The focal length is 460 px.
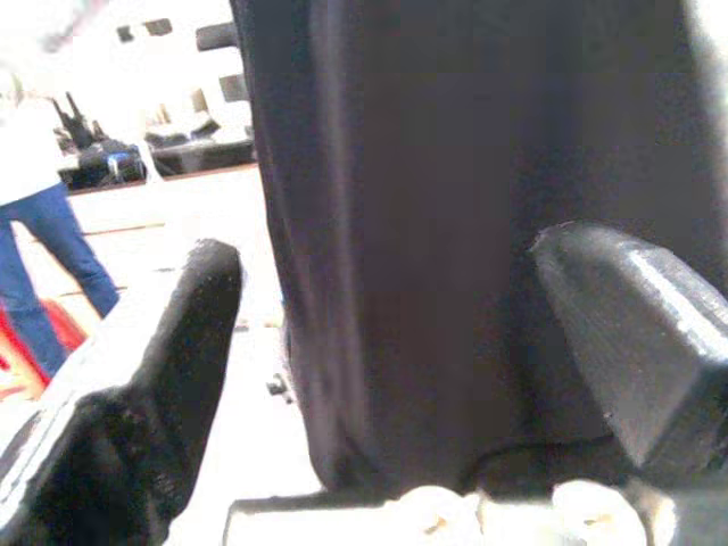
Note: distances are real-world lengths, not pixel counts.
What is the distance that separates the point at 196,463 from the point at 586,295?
70mm

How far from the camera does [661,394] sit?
66 mm

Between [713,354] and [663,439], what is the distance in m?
0.02

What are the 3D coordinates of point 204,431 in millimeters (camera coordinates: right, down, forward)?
(-24, 25, 70)

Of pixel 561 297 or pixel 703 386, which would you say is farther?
pixel 561 297

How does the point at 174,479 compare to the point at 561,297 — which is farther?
the point at 561,297

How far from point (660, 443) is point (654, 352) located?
0.01 metres

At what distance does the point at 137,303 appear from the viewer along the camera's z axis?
2.86 inches

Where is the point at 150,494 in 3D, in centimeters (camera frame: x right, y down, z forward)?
(-2.9, 3.1, 6.2)

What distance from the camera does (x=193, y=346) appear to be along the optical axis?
0.222 feet

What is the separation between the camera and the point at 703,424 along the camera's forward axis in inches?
2.45

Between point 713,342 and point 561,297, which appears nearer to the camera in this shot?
point 713,342

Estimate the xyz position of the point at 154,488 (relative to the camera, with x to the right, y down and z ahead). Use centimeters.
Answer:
(-2.8, 3.0, 6.2)

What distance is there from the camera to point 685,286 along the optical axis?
6.6 centimetres

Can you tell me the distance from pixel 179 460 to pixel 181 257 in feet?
0.11

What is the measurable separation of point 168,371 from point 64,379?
1.5cm

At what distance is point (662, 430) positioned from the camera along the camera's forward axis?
0.07 meters

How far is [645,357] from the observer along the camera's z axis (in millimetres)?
68

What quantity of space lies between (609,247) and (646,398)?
0.082ft

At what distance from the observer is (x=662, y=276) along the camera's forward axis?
69 millimetres

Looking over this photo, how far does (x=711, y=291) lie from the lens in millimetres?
65
